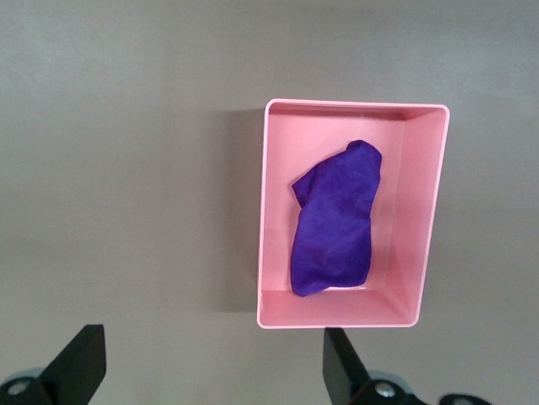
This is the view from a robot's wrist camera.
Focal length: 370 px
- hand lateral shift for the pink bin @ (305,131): right by 11 centimeters
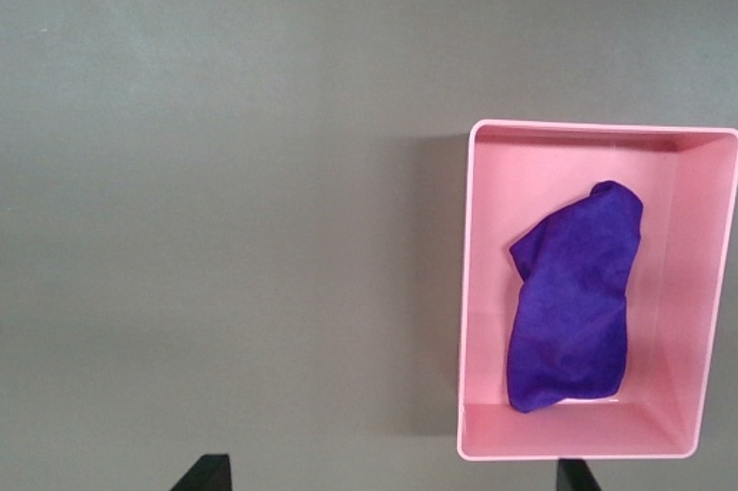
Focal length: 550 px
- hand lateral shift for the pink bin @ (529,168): right by 11 centimeters
